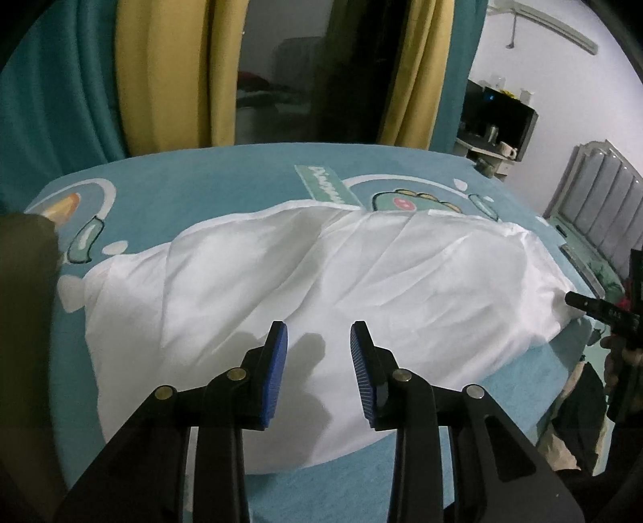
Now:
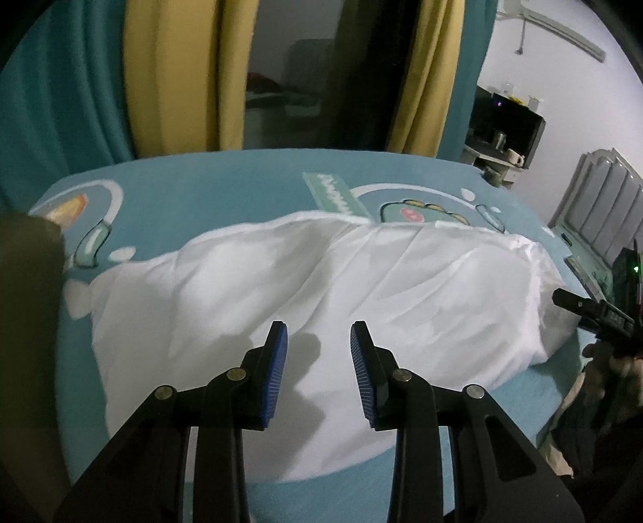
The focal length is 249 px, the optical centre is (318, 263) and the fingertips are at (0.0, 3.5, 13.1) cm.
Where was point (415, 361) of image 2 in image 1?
[410, 345]
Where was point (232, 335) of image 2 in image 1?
[224, 323]
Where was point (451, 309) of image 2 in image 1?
[446, 292]
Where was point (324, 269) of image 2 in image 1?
[315, 255]
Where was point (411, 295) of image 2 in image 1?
[404, 278]
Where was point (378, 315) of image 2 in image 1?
[370, 299]
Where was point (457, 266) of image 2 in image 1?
[450, 250]
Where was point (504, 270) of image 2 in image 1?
[498, 254]
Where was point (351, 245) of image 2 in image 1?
[342, 230]
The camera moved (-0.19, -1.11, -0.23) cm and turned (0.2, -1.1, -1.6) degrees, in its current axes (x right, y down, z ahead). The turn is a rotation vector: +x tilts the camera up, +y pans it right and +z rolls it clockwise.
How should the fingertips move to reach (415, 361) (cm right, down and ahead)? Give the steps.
Match in image 1: (410, 345)
Lens distortion: too large to triangulate
Estimated depth ≈ 14.8 cm
Right of the camera ≈ 6.5 cm
Down from the camera ≈ 6.5 cm
From the fingertips = (right, down, depth) - fingertips = (6.5, 6.5, 14.8) - (0.0, 3.5, 13.1) = (6.5, 3.0, 1.7) cm
Would closing now pinch that exact spot? no
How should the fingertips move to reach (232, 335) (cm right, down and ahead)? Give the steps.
Match in image 1: (224, 323)
Lens distortion: too large to triangulate
Estimated depth ≈ 16.7 cm
Right of the camera ≈ -6.2 cm
Down from the camera ≈ 5.2 cm
From the fingertips = (right, down, depth) - fingertips = (-6.2, 5.2, 16.7) - (0.0, 3.5, 13.1) = (-6.2, 1.7, 3.6) cm
Would closing now pinch that exact spot? no
